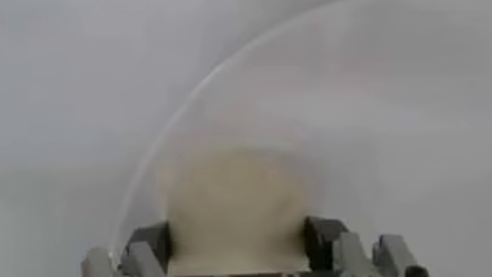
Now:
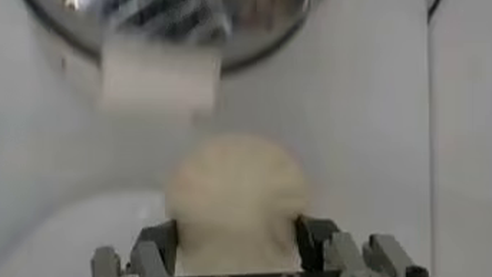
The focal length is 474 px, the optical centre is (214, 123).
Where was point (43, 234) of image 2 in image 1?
[234, 85]
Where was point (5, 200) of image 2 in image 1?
[157, 31]
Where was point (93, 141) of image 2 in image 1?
out of view
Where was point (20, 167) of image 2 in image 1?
out of view
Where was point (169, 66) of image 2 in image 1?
out of view
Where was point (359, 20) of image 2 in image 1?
out of view
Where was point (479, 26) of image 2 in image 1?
out of view
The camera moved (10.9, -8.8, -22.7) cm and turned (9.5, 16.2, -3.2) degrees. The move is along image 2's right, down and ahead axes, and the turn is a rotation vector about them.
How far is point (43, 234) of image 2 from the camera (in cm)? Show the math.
In image 1: (234, 85)
Lens distortion: small
With the camera's turn undone = (234, 85) rotated by (-9.5, -16.2, 3.2) degrees = (97, 162)
Parallax in y = 162 - 234 = -72 px
Pixels from centre = 162 - 123 = 39 px
Depth = (focal length * move down - pixels from centre * move ahead) / parallax = (474 * (-8.8) - 39 * (-22.7)) / (-72) = (-4171.2 - (-885.3)) / (-72) = -3285.9 / (-72) = 45.6 cm
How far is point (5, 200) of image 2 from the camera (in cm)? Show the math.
In image 1: (157, 31)
Lens distortion: small
With the camera's turn undone = (157, 31) rotated by (-9.5, -16.2, 3.2) degrees = (18, 100)
Parallax in y = 100 - 200 = -100 px
Pixels from centre = 100 - 123 = -23 px
Depth = (focal length * move down - pixels from centre * move ahead) / parallax = (474 * (-8.8) - (-23) * (-22.7)) / (-100) = (-4171.2 - 522.1) / (-100) = -4693.3 / (-100) = 46.9 cm
